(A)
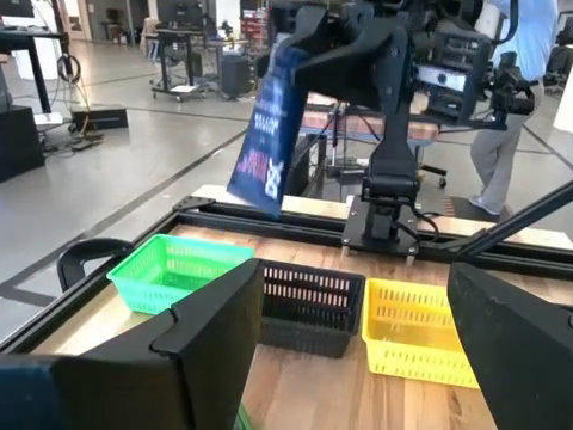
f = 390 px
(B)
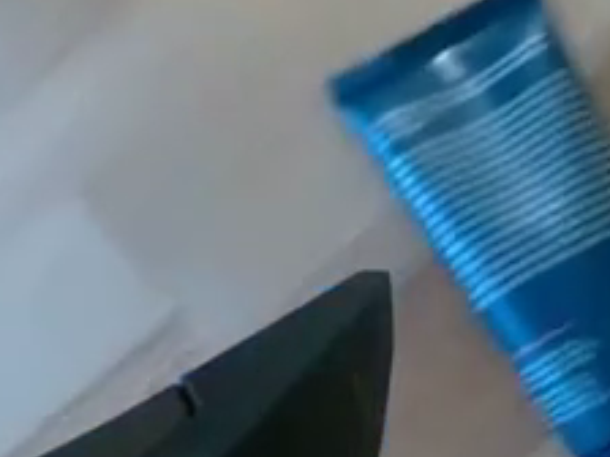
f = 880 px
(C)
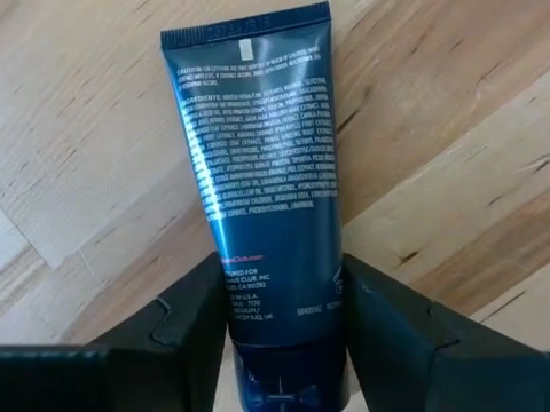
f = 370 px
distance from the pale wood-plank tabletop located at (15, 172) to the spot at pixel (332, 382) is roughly 0.3 feet
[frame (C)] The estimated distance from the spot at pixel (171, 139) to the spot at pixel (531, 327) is 0.4 feet.
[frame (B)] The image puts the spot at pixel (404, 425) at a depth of 0.6 feet.
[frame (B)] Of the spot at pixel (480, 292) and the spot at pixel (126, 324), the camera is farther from the spot at pixel (126, 324).
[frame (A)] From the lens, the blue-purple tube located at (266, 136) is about 0.8 feet away.
